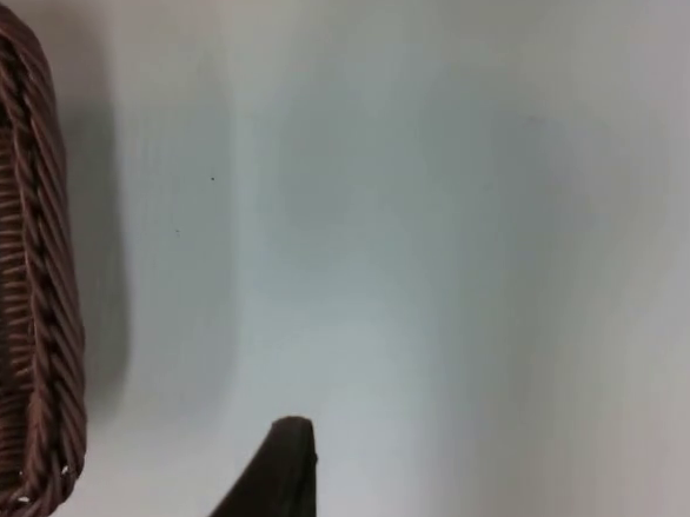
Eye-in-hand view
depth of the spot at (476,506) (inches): 12.2
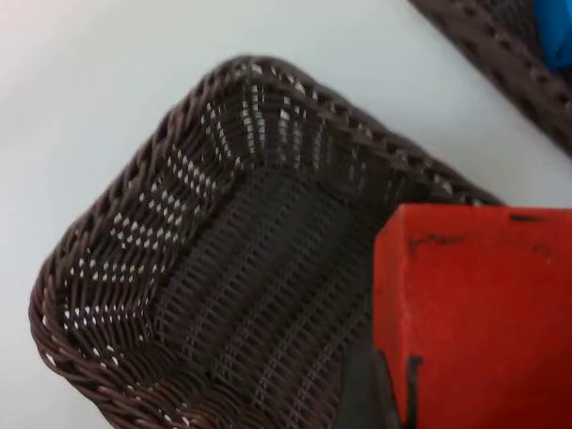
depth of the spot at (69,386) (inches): 13.1
